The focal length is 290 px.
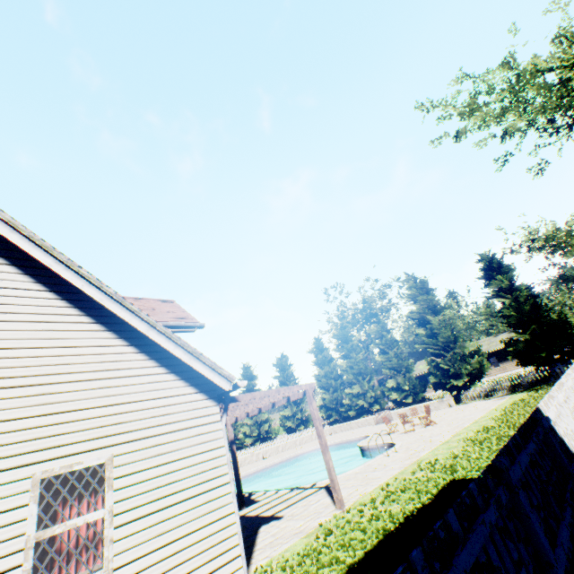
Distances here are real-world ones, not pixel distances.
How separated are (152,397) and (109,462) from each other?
1194mm

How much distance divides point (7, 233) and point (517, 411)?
19578 mm

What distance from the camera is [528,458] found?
151 inches

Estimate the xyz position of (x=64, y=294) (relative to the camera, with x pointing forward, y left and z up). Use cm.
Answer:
(557, 433, -15)

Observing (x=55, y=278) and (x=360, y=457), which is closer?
(x=55, y=278)

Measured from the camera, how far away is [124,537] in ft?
14.7

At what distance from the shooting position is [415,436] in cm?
1519

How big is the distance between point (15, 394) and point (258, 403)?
6.11m

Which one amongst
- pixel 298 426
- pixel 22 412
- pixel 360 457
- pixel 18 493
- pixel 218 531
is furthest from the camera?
pixel 298 426

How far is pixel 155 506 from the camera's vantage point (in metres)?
4.90

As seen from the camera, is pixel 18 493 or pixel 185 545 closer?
pixel 18 493

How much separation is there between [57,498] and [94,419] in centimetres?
115

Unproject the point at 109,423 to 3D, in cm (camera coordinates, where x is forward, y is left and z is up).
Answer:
(505, 311, -241)

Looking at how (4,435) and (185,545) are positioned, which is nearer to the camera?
(4,435)

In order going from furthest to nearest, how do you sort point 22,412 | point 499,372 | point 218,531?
point 499,372 > point 218,531 > point 22,412

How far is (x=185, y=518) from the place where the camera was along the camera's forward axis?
5.07 meters

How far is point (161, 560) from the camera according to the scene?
4.61m

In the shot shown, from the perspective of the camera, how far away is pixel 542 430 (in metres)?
4.86

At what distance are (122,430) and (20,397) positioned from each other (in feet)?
5.29

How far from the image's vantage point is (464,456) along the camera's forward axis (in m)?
8.97

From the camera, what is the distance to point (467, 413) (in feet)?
58.6

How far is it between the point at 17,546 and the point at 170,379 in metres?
2.92

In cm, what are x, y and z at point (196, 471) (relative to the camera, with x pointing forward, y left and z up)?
(555, 174, -356)
